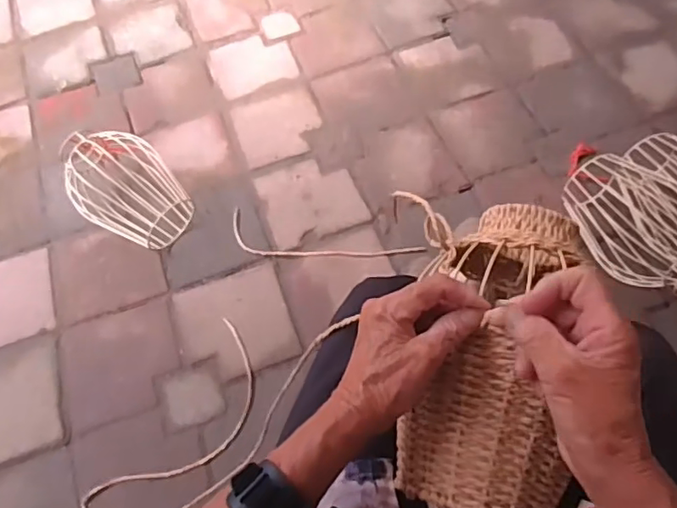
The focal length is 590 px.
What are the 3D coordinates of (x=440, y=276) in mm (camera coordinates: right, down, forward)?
(72, 16, 411)

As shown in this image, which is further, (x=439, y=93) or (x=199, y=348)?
(x=439, y=93)

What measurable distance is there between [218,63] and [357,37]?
339mm

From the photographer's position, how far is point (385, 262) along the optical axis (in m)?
1.064

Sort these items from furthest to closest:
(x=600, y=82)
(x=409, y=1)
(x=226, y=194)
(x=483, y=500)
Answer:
1. (x=409, y=1)
2. (x=600, y=82)
3. (x=226, y=194)
4. (x=483, y=500)

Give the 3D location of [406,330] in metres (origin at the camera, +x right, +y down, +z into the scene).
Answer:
(0.047, 0.053, 0.407)

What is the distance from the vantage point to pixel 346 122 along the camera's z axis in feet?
4.160

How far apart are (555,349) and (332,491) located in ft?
0.687

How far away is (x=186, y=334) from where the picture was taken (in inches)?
40.57

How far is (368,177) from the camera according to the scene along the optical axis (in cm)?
119.6

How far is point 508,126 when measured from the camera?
1246mm

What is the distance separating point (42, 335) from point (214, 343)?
30.6 cm

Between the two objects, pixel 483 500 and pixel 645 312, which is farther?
pixel 645 312

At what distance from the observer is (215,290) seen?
1.081m

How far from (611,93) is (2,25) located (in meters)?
1.505

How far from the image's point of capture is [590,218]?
1.072 meters

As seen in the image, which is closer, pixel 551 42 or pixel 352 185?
pixel 352 185

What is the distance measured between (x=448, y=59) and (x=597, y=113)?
1.145 feet

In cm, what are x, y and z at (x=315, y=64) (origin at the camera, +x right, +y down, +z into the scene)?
(-5.5, -44.2, 137.0)

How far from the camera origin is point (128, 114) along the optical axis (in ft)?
4.352

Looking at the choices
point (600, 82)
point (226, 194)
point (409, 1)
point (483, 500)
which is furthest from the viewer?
point (409, 1)

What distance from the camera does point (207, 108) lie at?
133.0 centimetres

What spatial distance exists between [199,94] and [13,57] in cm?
52.6
